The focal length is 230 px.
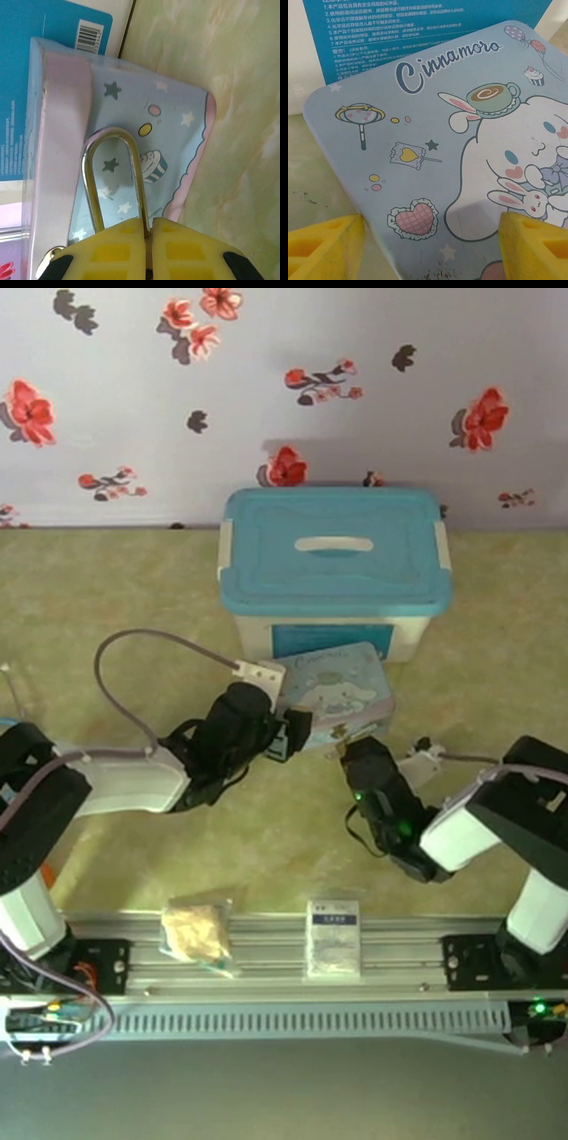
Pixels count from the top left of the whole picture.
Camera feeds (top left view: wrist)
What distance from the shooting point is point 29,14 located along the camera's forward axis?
0.15m

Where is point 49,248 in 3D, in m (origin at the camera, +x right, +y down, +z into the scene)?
(-0.040, 0.048, 0.101)

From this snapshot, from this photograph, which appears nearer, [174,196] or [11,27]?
[174,196]

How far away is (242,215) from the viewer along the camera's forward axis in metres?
0.09

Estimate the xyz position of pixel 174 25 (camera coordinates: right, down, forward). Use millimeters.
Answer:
(21, -70, 138)

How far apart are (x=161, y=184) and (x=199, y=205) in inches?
0.87

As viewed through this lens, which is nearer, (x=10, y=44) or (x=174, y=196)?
(x=174, y=196)

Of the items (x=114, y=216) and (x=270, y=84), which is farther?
(x=114, y=216)

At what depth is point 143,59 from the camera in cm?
17.3

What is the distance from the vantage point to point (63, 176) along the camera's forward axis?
0.09 metres

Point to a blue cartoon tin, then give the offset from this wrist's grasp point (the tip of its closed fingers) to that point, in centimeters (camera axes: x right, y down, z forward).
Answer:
[177, 116], offset (1.3, -4.6, 0.4)

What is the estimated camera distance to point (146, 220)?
8.5 centimetres

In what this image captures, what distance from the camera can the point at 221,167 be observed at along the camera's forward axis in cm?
10.1

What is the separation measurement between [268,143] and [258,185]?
0.02 metres

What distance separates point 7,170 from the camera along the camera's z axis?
0.746 feet

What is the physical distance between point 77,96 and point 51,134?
0.02 m

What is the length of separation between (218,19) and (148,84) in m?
0.05

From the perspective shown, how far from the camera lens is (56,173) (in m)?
0.09
